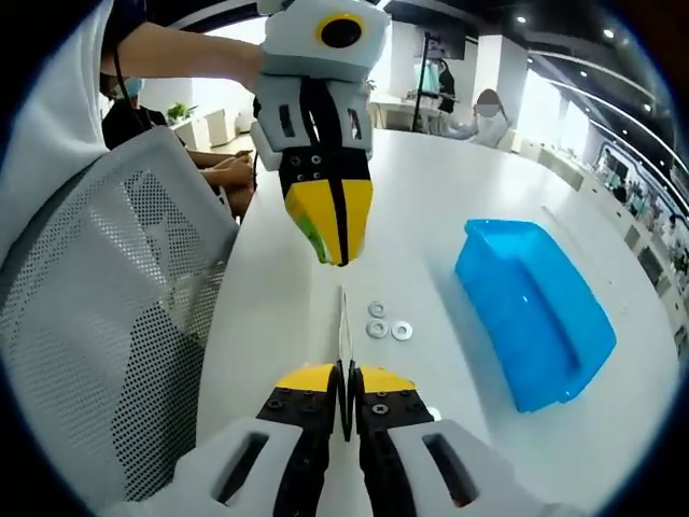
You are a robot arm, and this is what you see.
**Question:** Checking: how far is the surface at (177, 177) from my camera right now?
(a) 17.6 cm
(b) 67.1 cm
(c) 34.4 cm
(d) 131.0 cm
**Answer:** (a)

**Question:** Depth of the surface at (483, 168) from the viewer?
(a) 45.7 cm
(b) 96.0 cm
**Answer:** (a)

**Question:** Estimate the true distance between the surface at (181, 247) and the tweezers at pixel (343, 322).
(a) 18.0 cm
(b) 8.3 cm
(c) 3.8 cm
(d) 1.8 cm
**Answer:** (a)

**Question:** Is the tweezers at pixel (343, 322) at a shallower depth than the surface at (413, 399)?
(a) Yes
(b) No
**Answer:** (b)

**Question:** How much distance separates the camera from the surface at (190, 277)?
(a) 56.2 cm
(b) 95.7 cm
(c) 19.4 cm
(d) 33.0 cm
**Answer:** (c)

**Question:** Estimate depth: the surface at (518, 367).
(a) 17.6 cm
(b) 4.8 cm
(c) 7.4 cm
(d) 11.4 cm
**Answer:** (d)

